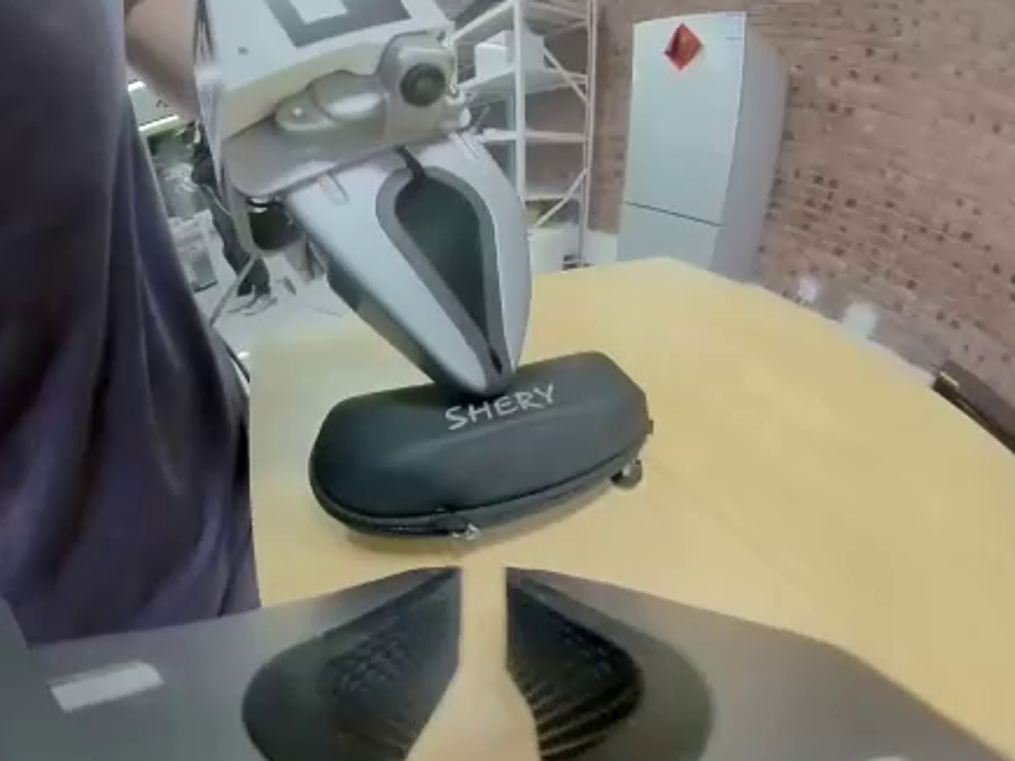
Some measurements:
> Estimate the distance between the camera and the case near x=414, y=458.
12.7 cm
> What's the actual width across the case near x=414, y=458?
4.9 cm
